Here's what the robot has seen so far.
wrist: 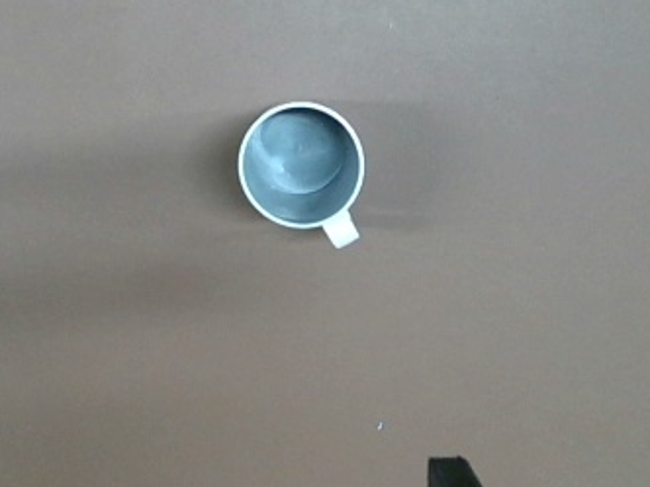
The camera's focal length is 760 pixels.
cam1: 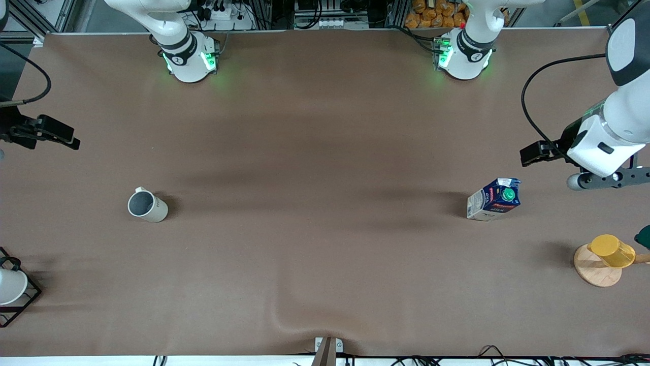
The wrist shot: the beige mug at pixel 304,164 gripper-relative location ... 2.0in right, 1.4in up, 16.7in forward.
